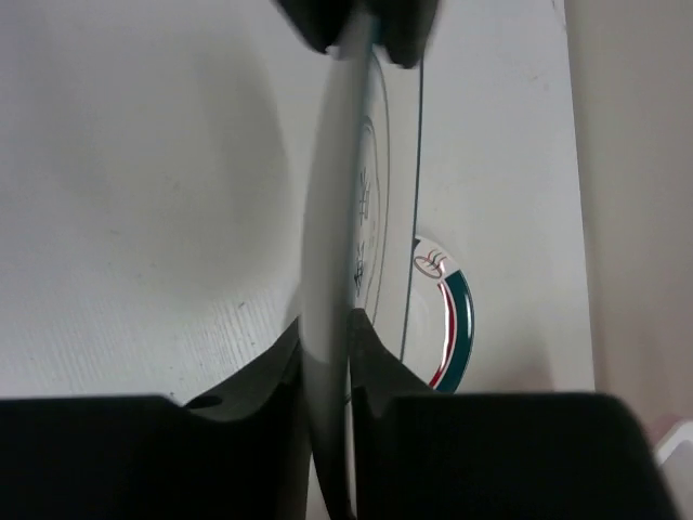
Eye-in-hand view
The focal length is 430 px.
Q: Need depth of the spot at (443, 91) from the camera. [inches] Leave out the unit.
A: 14.8
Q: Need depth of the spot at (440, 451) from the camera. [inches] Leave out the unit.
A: 1.2
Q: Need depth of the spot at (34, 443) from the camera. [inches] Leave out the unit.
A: 1.2
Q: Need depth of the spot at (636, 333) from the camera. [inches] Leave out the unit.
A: 20.1
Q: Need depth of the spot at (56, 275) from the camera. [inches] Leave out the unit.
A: 9.5
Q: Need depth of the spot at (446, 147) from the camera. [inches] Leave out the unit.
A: 15.1
